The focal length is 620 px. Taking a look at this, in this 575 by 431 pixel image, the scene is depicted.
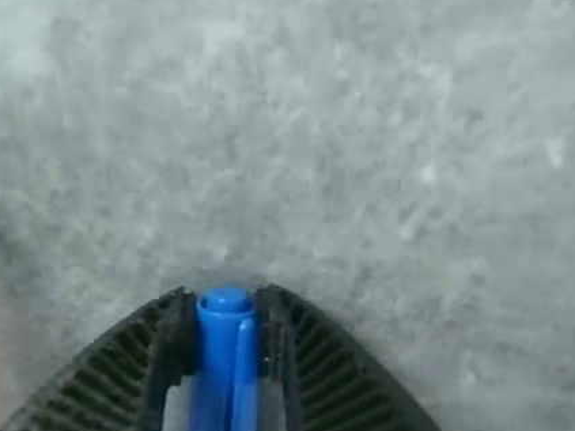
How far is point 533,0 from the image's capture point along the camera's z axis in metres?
0.106

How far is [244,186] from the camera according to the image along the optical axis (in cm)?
11.6

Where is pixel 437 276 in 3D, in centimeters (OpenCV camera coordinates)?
(2.8, 1.1, 11.6)

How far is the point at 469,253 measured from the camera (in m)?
0.115

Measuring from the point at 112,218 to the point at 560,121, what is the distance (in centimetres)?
8.3

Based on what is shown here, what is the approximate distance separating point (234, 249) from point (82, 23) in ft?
0.165

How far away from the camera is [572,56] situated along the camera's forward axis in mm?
107

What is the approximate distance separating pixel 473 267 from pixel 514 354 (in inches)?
0.74

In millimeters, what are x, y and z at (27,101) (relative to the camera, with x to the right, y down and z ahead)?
(-49, -22, 116)

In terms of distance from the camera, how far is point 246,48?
0.364 feet

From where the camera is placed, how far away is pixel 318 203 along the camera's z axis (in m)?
0.115

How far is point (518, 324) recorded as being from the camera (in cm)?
11.7

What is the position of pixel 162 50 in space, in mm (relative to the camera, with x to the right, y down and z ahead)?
(-23, -30, 112)

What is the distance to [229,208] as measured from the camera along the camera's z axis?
11.7 cm

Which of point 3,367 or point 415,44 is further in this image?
point 3,367

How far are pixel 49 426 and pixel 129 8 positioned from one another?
0.236 feet

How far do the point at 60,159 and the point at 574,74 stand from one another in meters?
0.094

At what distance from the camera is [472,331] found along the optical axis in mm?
118

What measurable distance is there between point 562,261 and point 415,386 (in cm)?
3.6

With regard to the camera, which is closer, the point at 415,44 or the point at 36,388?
the point at 415,44

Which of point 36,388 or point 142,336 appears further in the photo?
point 36,388
